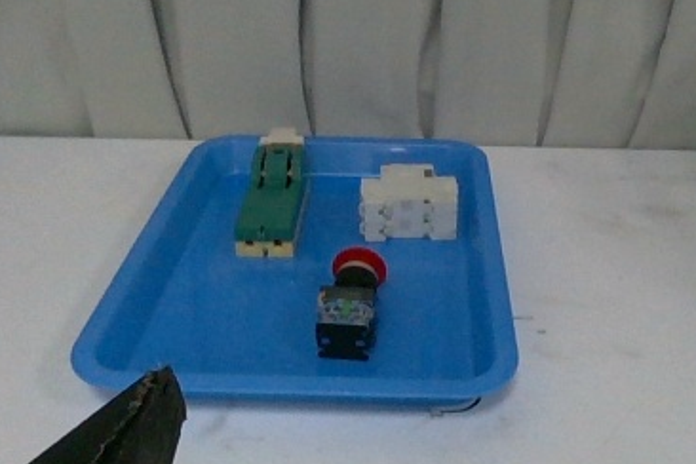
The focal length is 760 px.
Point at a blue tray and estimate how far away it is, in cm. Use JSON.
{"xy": [200, 310], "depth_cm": 52.2}
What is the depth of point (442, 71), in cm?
69.2
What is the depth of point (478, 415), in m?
0.445
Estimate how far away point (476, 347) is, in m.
0.484
